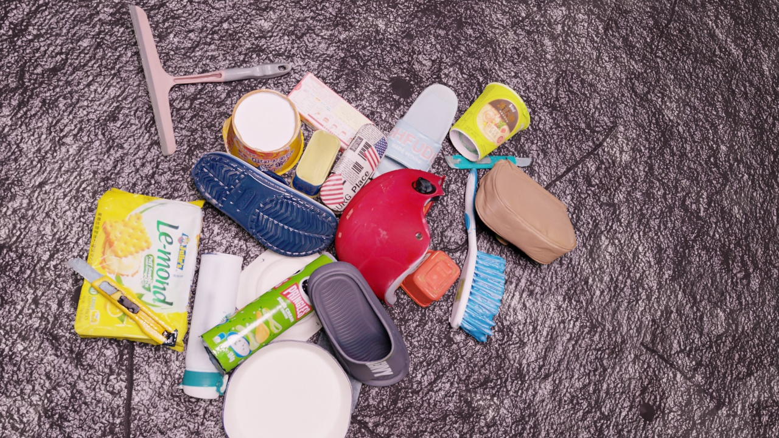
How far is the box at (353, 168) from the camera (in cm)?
96.1
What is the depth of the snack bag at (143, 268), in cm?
87.8
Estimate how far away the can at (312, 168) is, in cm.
96.9
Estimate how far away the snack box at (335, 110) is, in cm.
102.1
